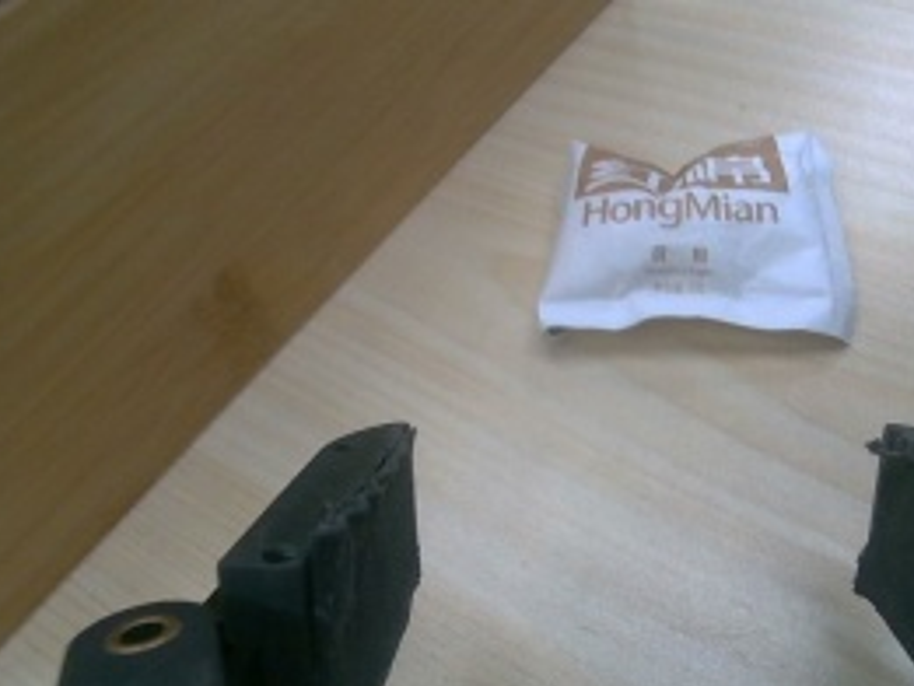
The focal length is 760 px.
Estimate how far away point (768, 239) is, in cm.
14.2
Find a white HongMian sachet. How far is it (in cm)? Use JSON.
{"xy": [698, 232], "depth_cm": 14.1}
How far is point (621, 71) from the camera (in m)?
0.191
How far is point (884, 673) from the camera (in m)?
0.112
